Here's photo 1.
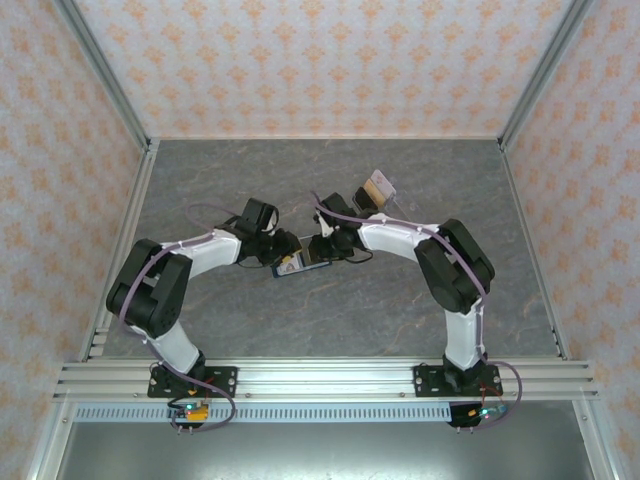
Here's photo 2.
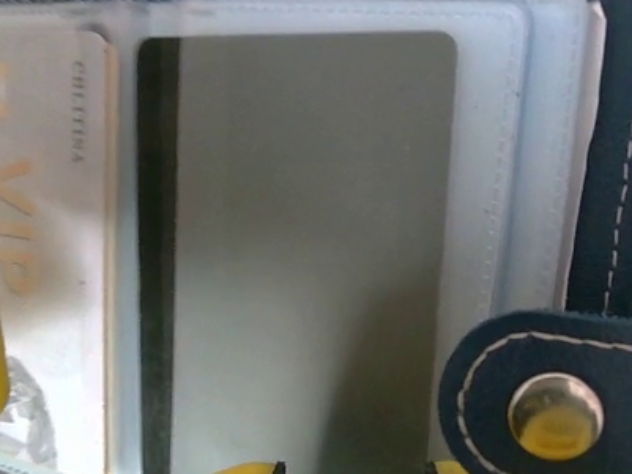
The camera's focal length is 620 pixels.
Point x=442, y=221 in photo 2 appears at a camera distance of nine centimetres.
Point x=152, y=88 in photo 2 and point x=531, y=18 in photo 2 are six centimetres apart.
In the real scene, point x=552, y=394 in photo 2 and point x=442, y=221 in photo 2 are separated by three centimetres, point to point.
